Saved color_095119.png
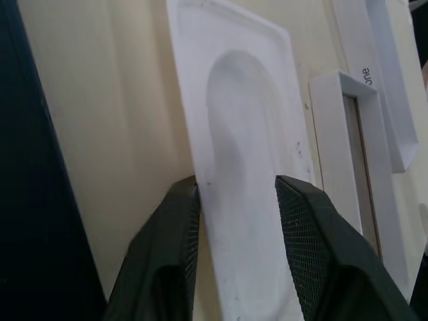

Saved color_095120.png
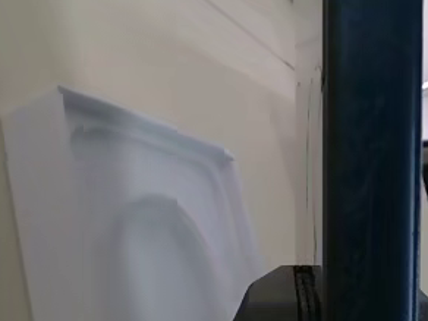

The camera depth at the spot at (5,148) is 6 in.
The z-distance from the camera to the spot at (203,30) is 12 in.
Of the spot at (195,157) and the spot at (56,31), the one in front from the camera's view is the spot at (56,31).
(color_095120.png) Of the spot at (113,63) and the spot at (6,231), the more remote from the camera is the spot at (113,63).
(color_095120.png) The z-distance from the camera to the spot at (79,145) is 7 in.
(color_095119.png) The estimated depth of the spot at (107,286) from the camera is 3 in.
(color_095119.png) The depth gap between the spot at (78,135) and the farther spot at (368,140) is 6 in.
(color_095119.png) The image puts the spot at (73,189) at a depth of 3 in.
